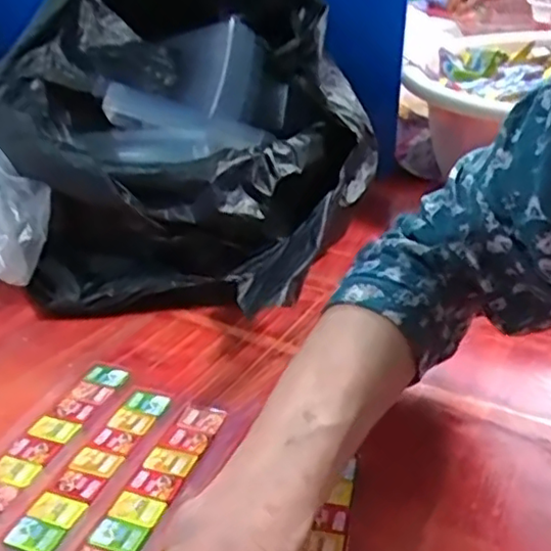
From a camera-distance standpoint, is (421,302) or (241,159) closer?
(421,302)

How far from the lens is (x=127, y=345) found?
0.448 metres

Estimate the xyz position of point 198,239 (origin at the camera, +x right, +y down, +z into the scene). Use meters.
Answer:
(-0.052, -0.024, 0.447)

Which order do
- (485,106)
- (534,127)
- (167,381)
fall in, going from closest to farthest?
(534,127), (167,381), (485,106)

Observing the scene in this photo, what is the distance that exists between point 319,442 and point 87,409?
18.0cm

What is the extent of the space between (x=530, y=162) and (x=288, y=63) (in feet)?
0.978

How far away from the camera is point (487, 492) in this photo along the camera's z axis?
1.066ft

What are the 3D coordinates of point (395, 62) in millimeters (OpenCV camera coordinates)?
(110, -194, 614)

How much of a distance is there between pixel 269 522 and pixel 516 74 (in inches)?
19.68

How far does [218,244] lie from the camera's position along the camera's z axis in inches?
17.79

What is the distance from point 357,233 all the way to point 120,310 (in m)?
0.230

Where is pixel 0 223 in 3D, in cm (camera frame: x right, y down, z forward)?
(-18.8, -3.5, 45.5)

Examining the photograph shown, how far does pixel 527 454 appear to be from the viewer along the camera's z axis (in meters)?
0.346

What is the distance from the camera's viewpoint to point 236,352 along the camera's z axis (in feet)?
1.442

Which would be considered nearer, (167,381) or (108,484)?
(108,484)

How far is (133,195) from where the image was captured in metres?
0.438

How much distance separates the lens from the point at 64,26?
0.532m

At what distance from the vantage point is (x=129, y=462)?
13.43 inches

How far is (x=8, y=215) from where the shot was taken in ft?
1.523

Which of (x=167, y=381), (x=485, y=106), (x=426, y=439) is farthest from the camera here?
(x=485, y=106)

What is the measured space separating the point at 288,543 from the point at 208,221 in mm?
264

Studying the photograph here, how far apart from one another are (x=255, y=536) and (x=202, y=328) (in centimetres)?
25.9

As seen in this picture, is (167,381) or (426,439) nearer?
(426,439)
